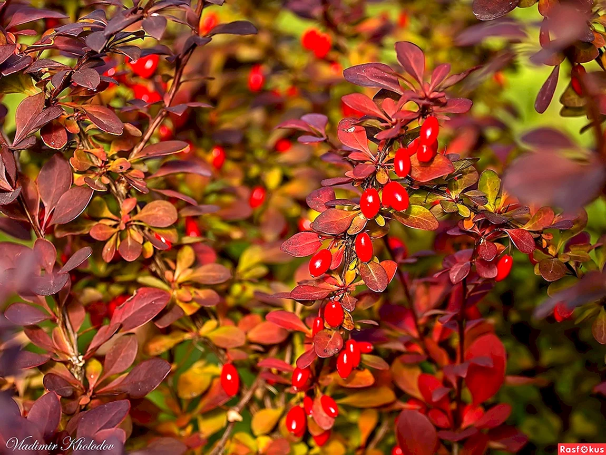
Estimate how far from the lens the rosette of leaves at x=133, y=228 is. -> Approx. 30.8 centimetres.
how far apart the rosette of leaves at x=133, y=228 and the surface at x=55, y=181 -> Approx. 3.0 centimetres.
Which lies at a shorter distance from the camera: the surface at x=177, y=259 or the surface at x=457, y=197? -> The surface at x=457, y=197.
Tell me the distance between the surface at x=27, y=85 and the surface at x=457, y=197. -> Approx. 13.8 centimetres.
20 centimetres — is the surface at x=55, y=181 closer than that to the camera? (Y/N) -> N.
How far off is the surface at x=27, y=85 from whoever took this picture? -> Approx. 29.0 centimetres.
